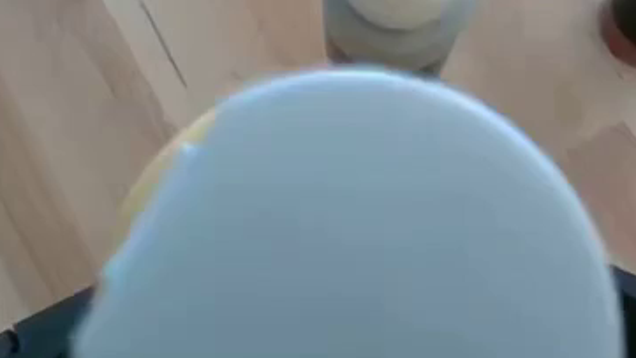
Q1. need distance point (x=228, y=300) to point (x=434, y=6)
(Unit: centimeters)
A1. Approximately 7.9 centimeters.

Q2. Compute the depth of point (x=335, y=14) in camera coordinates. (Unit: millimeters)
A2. Approximately 125 millimeters.

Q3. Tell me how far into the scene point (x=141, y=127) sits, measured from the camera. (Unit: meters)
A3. Approximately 0.198 meters.

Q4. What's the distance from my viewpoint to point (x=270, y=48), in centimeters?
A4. Approximately 20.2 centimeters.

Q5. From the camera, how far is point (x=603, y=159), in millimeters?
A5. Approximately 190 millimeters.

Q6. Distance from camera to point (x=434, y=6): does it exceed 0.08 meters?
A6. Yes.

